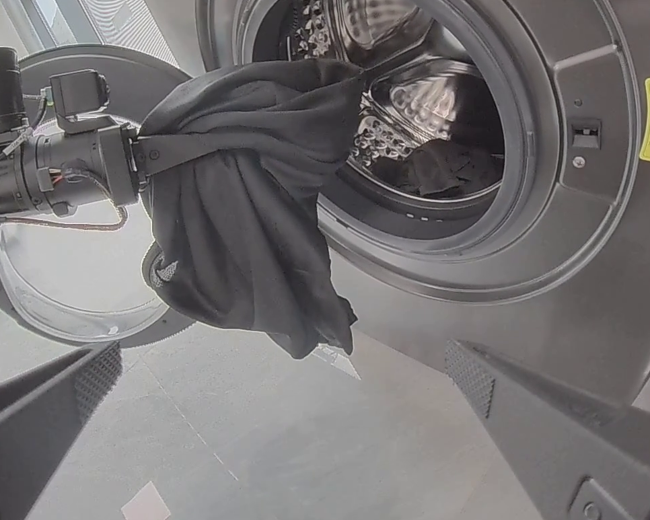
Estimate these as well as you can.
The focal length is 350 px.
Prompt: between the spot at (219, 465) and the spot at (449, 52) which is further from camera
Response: spot at (219, 465)

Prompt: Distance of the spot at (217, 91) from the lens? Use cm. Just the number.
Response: 18.6

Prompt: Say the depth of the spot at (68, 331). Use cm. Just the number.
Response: 41.1

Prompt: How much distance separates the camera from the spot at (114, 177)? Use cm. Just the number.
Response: 17.1

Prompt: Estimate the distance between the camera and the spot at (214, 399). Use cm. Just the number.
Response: 71.3

